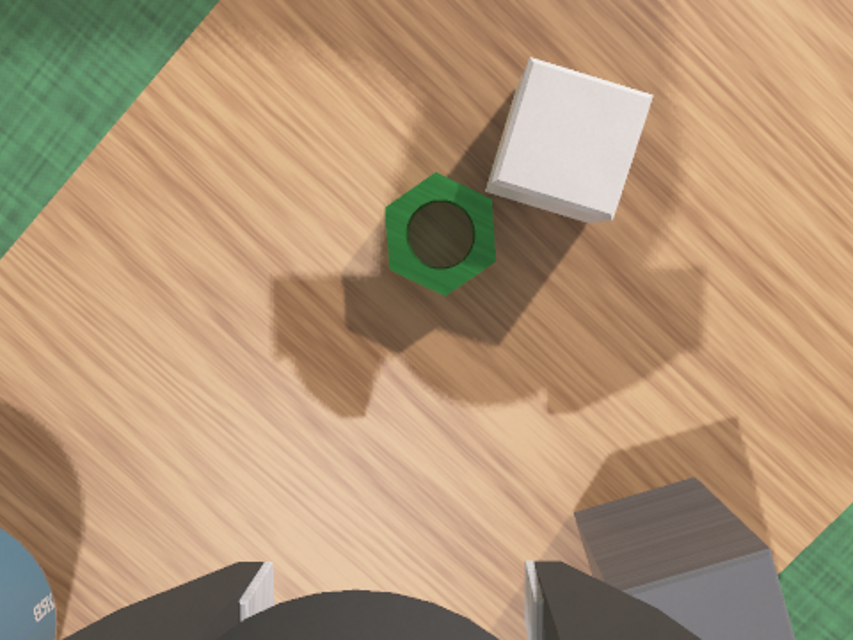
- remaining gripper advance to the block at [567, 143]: 40 millimeters.
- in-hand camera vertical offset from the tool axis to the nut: 94 millimeters up.
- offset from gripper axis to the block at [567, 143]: 43 millimeters to the right, then 107 millimeters up.
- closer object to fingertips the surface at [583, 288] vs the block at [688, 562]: The block at [688, 562].
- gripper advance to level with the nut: 57 millimeters.
